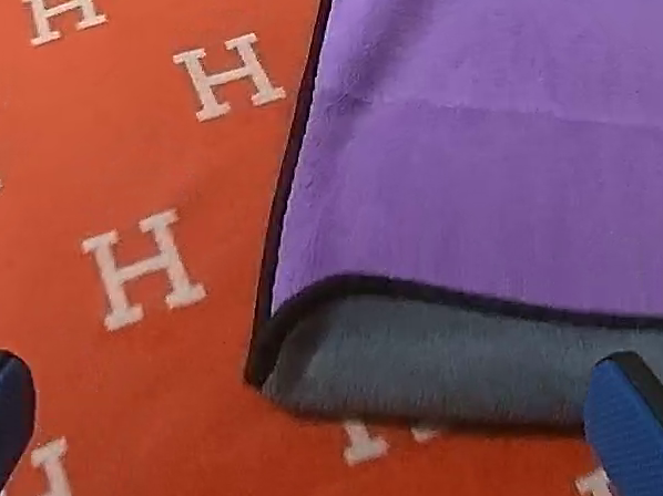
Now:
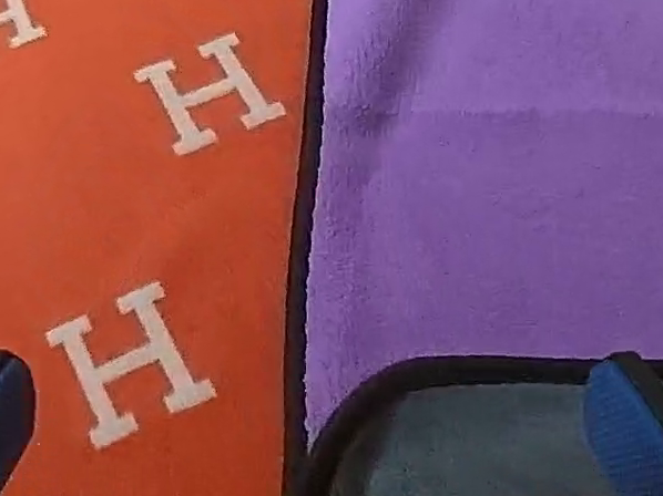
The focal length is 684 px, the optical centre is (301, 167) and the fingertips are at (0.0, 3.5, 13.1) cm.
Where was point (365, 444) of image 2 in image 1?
[305, 334]
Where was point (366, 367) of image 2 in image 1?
[315, 277]
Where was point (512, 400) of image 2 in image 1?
[434, 318]
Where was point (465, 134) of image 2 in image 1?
[425, 120]
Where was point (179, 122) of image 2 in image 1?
[203, 96]
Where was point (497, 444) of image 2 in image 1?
[418, 352]
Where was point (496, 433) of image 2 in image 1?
[418, 343]
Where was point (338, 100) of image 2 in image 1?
[326, 86]
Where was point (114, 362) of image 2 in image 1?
[132, 267]
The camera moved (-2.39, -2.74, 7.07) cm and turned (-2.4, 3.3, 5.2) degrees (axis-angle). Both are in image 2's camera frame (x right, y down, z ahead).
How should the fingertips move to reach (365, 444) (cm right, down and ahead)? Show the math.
In image 1: (305, 334)
Lens distortion: too large to triangulate
Estimated depth ≈ 18.1 cm
Right of the camera ≈ 1.8 cm
Down from the camera ≈ 7.8 cm
Offset = (right, down, depth) − fingertips = (1.8, 7.8, 18.1) − (0.0, 3.5, 13.1) = (1.8, 4.3, 5.0) cm
Between the fingers? no
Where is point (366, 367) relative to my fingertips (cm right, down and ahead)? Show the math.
In image 1: (315, 277)
Lens distortion: small
Corrected for the turn = (315, 277) rotated by (2.4, -3.3, -5.2) degrees = (284, 248)
Parallax in y = 248 − 367 = -119 px
Pixels from centre = 248 − 167 = 81 px
Depth = (focal length × move down − pixels from centre × move ahead) / parallax = (684 × (-2.74) − 81 × 7.07) / (-119) = (-1874.16 − 572.67) / (-119) = -2446.83 / (-119) = 20.6 cm
Right of the camera ≈ 2.0 cm
Down from the camera ≈ 6.2 cm
Offset = (right, down, depth) − fingertips = (2.0, 6.2, 20.6) − (0.0, 3.5, 13.1) = (2.0, 2.7, 7.5) cm
Between the fingers? no
